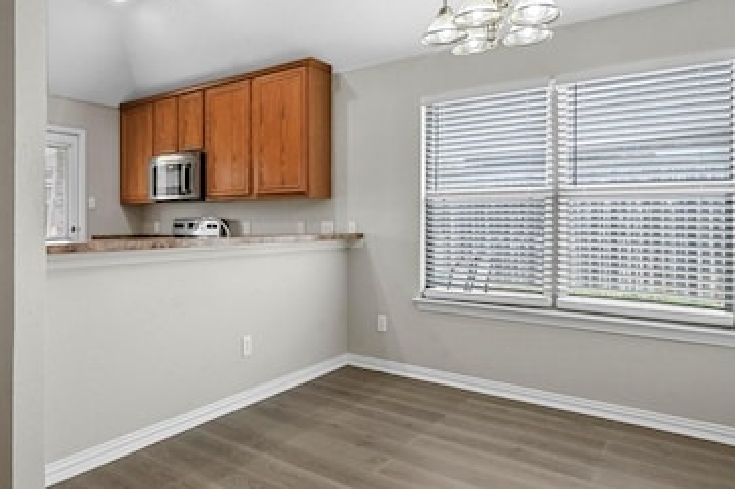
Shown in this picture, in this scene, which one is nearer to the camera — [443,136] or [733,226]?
[733,226]

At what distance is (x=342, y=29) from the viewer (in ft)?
13.3

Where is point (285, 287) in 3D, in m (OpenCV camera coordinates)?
(-0.61, 0.30, 3.77)

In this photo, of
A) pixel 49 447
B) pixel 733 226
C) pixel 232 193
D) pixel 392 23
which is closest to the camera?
pixel 49 447

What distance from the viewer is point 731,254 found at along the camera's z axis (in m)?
3.25

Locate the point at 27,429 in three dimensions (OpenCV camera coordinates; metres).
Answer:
(-1.36, 0.73, 1.98)

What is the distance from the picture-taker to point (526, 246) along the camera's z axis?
153 inches

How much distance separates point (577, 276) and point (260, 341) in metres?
2.12

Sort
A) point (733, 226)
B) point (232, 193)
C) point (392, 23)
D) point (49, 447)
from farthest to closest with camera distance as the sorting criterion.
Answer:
point (232, 193), point (392, 23), point (733, 226), point (49, 447)

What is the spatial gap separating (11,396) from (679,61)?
3.79m

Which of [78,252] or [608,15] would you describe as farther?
[608,15]

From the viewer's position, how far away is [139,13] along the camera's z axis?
4.54 m

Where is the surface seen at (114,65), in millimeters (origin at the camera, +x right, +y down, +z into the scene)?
(-2604, -1827, 5107)

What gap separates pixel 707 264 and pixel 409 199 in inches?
74.2

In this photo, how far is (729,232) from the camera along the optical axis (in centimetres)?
325

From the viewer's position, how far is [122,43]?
4.93 meters

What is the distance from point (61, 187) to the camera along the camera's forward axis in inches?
212

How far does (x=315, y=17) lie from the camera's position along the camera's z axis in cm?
401

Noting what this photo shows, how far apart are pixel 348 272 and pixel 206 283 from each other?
5.24 feet

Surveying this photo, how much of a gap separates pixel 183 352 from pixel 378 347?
1799 mm

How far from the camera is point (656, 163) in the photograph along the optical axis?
3401 mm

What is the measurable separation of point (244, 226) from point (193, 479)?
2.99 metres

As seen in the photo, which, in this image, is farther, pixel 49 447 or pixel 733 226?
pixel 733 226
